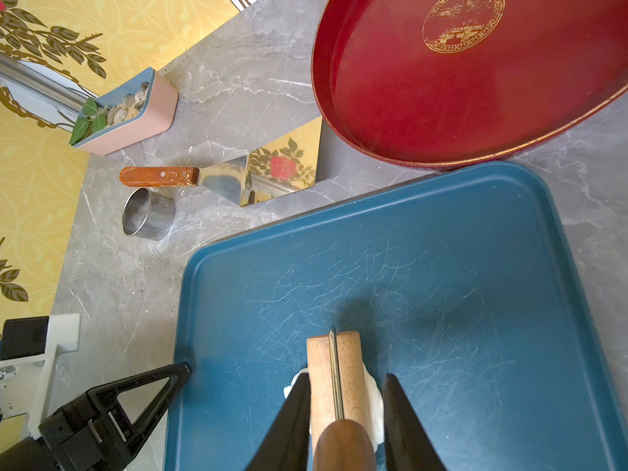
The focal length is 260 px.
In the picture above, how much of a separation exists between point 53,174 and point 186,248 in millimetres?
502

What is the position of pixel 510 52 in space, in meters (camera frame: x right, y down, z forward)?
(0.164, -0.143, 0.206)

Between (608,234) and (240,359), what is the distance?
31.5 cm

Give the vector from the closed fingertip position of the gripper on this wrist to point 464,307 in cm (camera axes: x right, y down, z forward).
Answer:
(9.8, -0.3, 8.7)

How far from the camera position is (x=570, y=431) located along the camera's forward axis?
13.9cm

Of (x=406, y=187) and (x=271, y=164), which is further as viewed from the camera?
(x=271, y=164)

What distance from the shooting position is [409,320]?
19.9 cm

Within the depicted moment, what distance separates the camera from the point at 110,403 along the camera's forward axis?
252 mm

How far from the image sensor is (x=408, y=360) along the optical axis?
192 mm

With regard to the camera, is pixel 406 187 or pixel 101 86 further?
pixel 101 86

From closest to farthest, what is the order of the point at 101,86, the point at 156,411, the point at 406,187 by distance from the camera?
the point at 406,187 < the point at 156,411 < the point at 101,86

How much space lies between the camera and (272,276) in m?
0.282

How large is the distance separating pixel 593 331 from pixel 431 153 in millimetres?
158

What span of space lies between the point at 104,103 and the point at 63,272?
317 millimetres

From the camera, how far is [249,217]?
1.079ft

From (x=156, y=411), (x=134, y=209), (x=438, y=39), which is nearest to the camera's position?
(x=438, y=39)

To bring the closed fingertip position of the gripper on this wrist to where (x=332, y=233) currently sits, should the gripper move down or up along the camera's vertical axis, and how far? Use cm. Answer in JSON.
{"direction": "up", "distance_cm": 5.3}

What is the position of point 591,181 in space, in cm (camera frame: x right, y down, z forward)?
(18.9, -3.4, 16.0)

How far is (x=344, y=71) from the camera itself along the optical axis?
0.978 ft

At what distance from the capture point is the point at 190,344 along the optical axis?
32.3 cm

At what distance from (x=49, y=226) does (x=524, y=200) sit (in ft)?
2.729

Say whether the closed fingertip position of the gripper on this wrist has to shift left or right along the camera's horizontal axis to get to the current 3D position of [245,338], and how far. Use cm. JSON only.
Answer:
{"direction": "left", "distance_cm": 8.0}

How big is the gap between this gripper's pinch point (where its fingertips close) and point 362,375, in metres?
0.091

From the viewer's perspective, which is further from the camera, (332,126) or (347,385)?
(332,126)

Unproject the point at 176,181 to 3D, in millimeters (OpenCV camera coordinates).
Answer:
(-174, -65, 362)

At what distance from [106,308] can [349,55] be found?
0.487m

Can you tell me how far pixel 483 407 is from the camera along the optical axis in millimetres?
162
